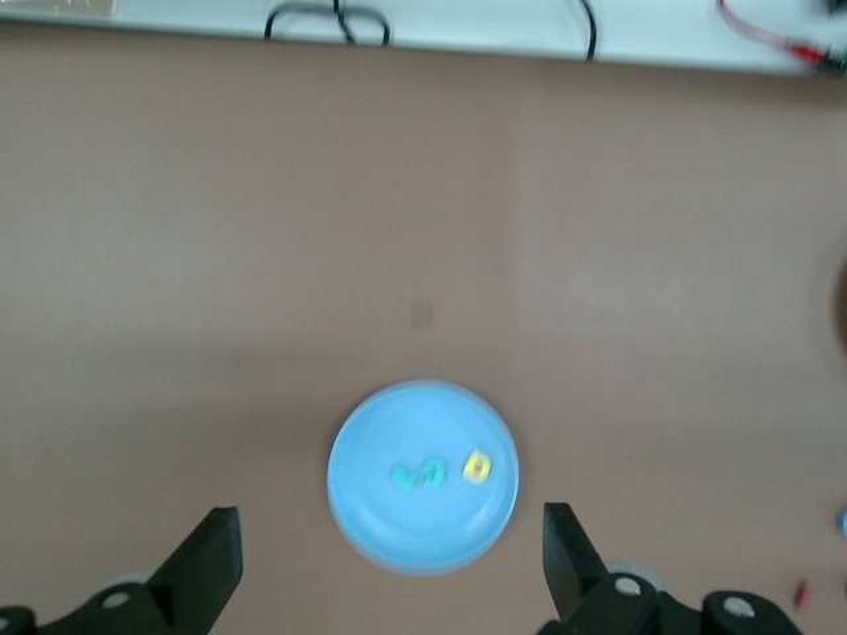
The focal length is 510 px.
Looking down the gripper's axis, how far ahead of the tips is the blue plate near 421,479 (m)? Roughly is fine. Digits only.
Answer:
0.38
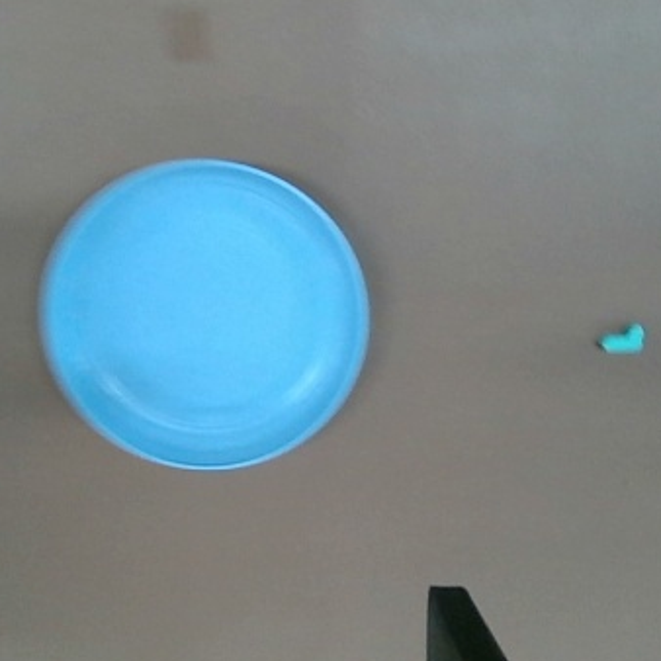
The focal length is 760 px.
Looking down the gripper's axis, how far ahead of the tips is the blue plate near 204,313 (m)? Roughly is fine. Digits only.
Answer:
0.33
